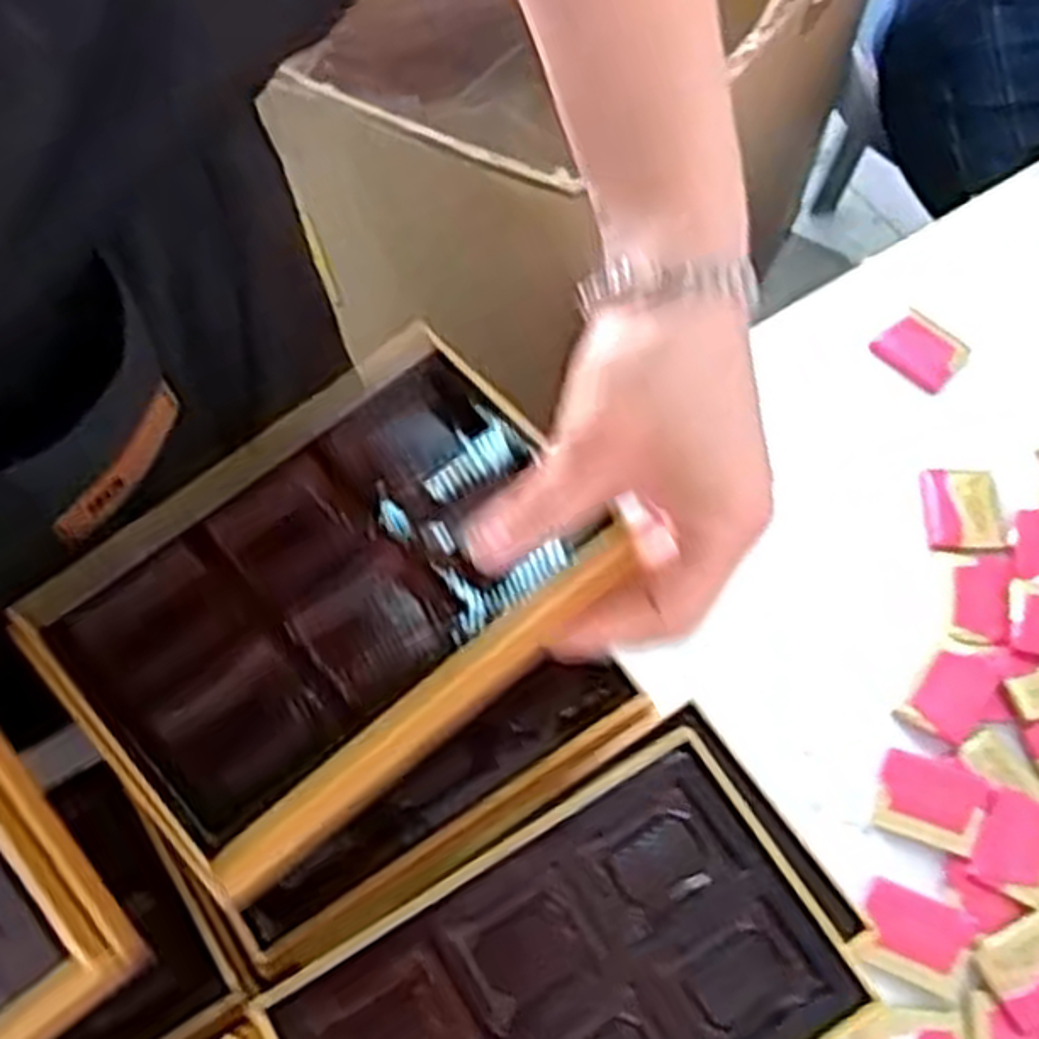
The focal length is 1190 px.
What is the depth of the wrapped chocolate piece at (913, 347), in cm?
56.3
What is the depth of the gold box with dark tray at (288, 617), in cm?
37.0
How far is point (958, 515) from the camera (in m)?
0.523
